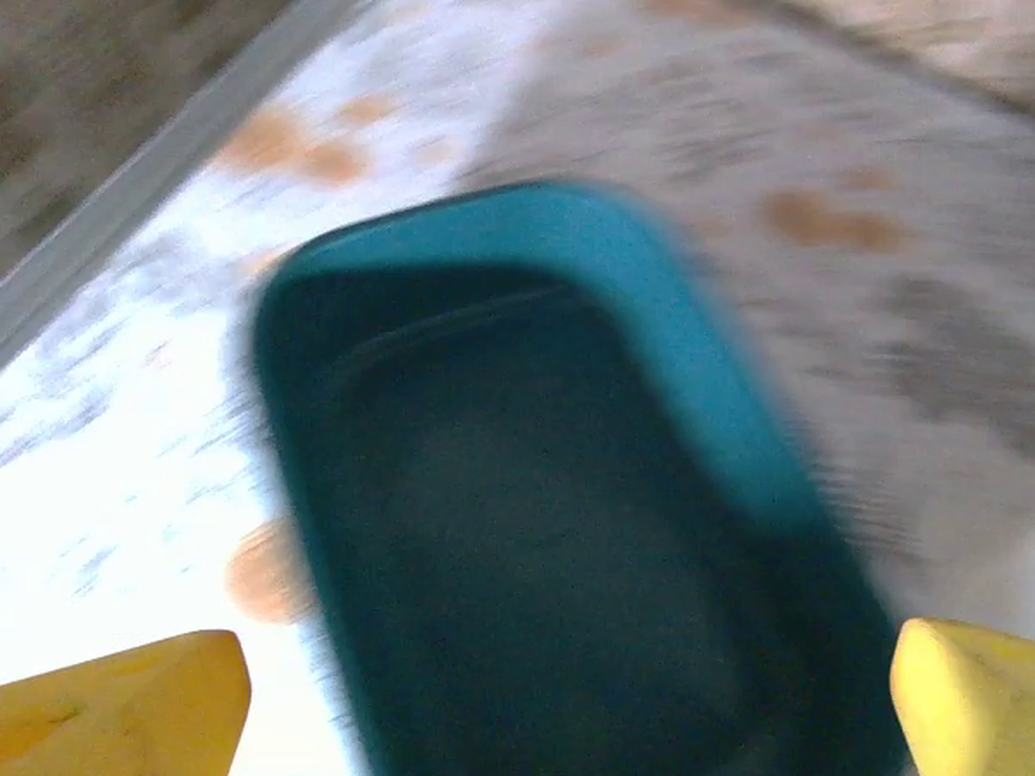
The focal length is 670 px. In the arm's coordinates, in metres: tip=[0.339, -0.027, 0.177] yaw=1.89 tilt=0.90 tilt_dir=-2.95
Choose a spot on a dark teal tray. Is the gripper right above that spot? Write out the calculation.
Dark teal tray: pixel (607, 618)
Spot straight below the gripper: (496, 701)
Offset right in the image ~ 0.041 m
Offset up in the image ~ 0.030 m
Image right, in the arm's axes = (cos(yaw), sin(yaw)) = (cos(1.89), sin(1.89)) = (-0.314, 0.949)
Image up, in the arm's axes = (-sin(yaw), cos(yaw)) = (-0.949, -0.314)
Move = offset right * image right + offset up * image up = 0.041 * (-0.314, 0.949) + 0.030 * (-0.949, -0.314) = (-0.041, 0.029) m
Goal = tip + move = (0.339, -0.027) + (-0.041, 0.029) = (0.298, 0.002) m
Distance to move = sqrt((-0.041)**2 + 0.029**2) = 0.050 m
Lined up (within 0.02 m)? 0.050 >= 0.02, so no
